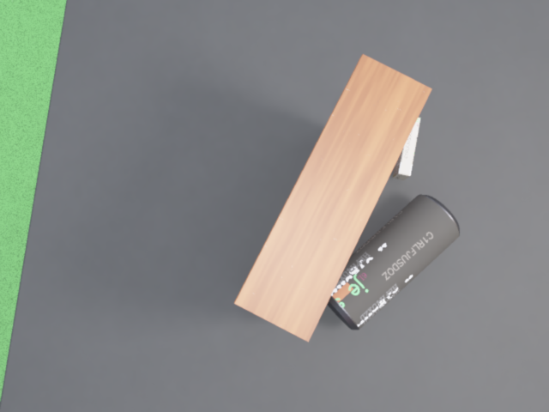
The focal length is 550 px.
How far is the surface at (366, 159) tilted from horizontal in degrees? 0
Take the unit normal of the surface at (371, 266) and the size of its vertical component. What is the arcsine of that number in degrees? 67
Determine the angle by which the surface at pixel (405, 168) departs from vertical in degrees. 89
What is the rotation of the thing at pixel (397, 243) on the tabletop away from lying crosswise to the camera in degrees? 41
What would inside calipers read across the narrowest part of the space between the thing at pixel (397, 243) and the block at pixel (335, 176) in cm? 0.7
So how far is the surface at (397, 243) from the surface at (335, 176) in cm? 15.2
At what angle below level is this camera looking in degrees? 82
